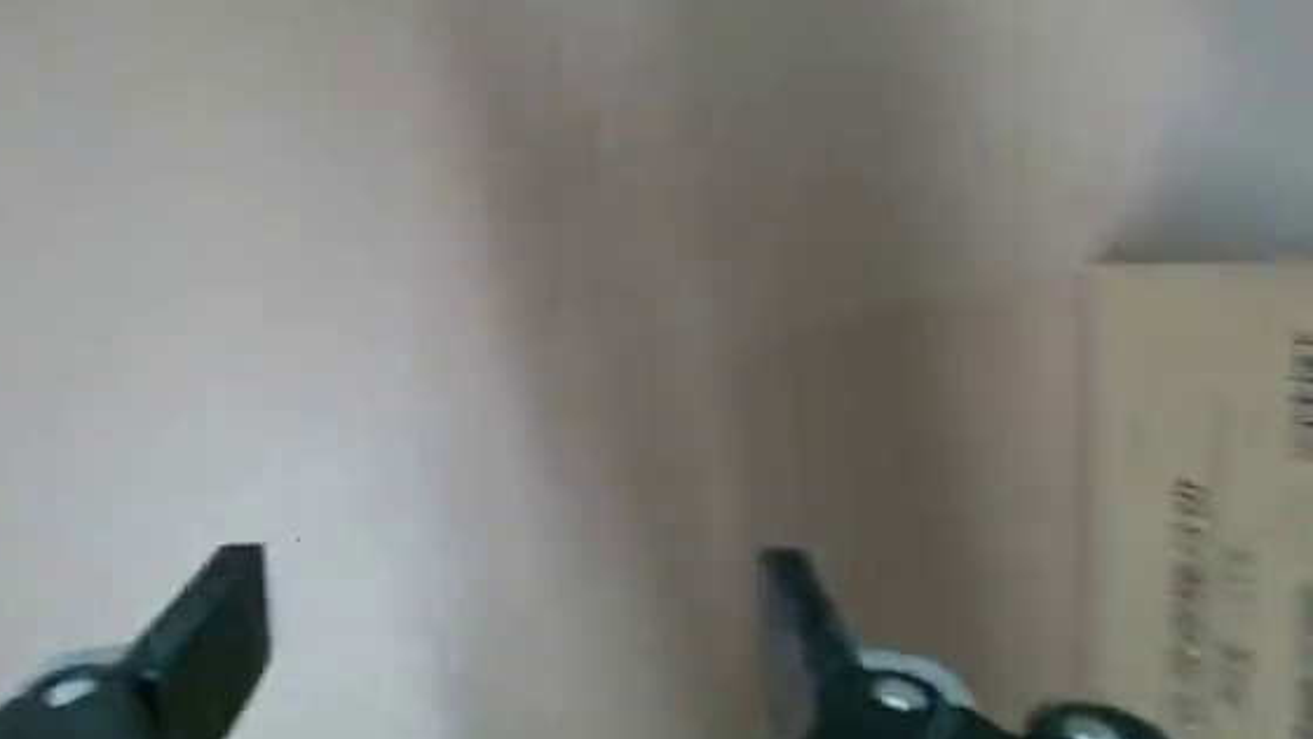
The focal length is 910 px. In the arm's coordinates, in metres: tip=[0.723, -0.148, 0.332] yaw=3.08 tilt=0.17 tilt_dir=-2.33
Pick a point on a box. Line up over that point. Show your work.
Box: at (1201, 376)
Going straight down, the gripper lands at: (492, 372)
Gap right in the image ≈ 0.353 m
Gap up in the image ≈ 0.001 m
Image right, in the arm's axes = (cos(yaw), sin(yaw)) = (cos(3.08), sin(3.08)) = (-0.998, 0.062)
Image up, in the arm's axes = (-sin(yaw), cos(yaw)) = (-0.062, -0.998)
Move = gap right · image right + gap up · image up = 0.353 · (-0.998, 0.062) + 0.001 · (-0.062, -0.998) = (-0.352, 0.021) m
New position = tip + move = (0.723, -0.148) + (-0.352, 0.021) = (0.371, -0.127) m
Distance to move = √((-0.352)² + 0.021²) = 0.353 m
Lined up before the move (within 0.02 m)? 0.353 ≥ 0.02, so no
